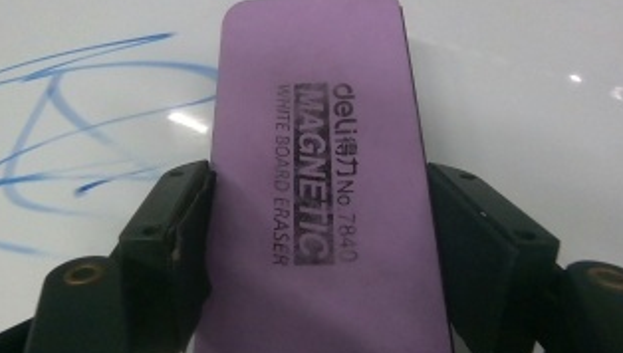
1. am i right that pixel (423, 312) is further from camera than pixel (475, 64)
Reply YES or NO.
NO
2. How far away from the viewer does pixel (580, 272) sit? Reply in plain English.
Roughly 0.067m.
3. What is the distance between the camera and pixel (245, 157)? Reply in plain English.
Roughly 0.090m from the viewpoint.
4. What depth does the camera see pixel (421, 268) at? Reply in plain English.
About 0.081m from the camera.
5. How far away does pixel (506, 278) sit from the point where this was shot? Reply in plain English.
0.068m.
